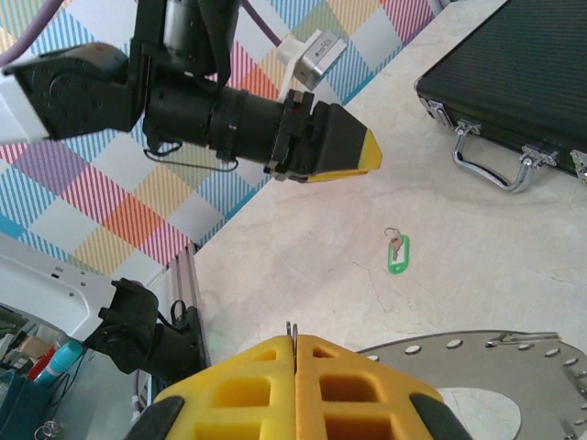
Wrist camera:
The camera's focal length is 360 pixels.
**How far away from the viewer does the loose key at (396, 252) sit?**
About 38.8 centimetres.

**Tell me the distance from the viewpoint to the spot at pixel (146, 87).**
About 27.9 centimetres.

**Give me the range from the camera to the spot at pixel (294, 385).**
About 6.7 centimetres.

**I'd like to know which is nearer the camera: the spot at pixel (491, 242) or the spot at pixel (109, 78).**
The spot at pixel (109, 78).

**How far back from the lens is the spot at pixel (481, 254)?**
About 32.2 centimetres.

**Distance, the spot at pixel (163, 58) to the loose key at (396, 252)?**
About 28.7 centimetres.

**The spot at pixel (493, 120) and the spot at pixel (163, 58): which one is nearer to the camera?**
The spot at pixel (163, 58).

